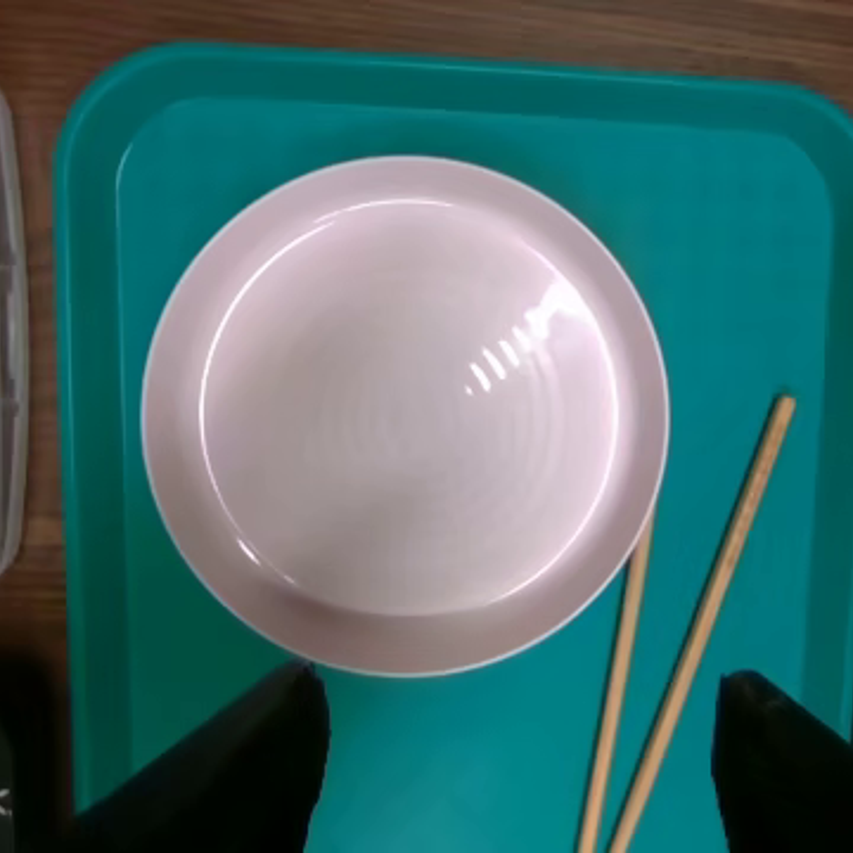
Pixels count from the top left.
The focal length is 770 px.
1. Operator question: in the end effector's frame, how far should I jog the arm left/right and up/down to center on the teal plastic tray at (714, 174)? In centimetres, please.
Go 7.5 centimetres to the right and 2.9 centimetres up.
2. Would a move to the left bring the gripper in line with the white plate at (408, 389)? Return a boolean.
true
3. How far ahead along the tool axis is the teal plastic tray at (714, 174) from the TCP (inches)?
It's 9.6 inches.
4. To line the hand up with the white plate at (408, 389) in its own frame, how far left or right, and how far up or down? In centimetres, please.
Aligning the claw with the white plate at (408, 389) in the gripper's frame takes 4.2 centimetres to the left and 4.2 centimetres down.
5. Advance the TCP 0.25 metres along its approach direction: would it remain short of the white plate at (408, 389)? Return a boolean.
false
